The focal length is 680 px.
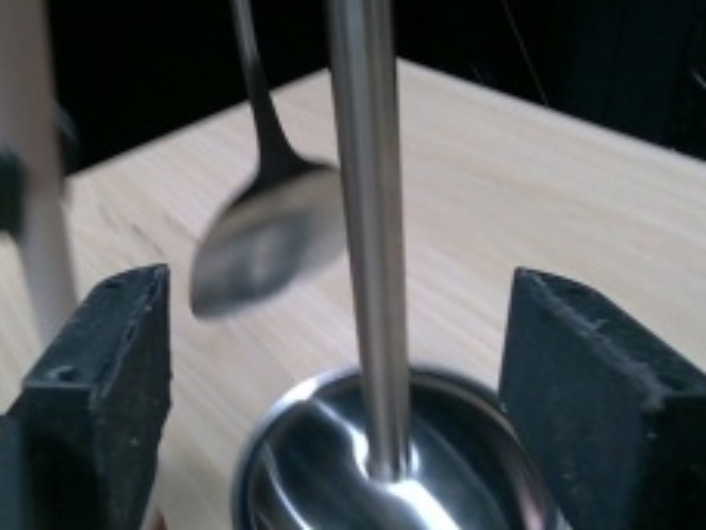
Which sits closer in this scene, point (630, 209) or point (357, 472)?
point (357, 472)

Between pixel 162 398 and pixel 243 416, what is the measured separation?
0.890 ft

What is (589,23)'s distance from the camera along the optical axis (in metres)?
1.381

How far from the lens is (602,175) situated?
1.651ft

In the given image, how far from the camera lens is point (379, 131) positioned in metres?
0.194

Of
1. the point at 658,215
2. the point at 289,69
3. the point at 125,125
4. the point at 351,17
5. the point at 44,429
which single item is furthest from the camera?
the point at 289,69

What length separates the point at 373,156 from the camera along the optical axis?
0.199 meters

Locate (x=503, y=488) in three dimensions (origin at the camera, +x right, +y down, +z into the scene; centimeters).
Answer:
(6.5, 9.8, 30.5)

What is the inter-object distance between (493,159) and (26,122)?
0.430 m

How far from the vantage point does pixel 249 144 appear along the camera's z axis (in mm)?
578

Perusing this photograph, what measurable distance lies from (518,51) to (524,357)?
1.525 m

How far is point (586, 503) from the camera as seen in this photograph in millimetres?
81

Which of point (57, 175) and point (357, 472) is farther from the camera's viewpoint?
point (357, 472)

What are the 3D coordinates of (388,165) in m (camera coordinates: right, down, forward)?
(0.010, -0.029, 0.203)

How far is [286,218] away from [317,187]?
1.7 centimetres

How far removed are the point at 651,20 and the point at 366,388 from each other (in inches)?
49.69

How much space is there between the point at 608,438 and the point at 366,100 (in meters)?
0.130

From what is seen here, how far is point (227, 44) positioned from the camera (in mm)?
1284

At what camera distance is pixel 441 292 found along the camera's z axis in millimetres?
416

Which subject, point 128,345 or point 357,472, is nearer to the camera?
point 128,345

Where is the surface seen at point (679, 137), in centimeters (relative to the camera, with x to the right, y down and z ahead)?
(67.6, -26.6, 149.5)

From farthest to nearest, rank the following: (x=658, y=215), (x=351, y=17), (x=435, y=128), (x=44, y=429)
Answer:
(x=435, y=128) > (x=658, y=215) > (x=351, y=17) > (x=44, y=429)

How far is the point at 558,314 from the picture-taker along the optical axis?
0.087m
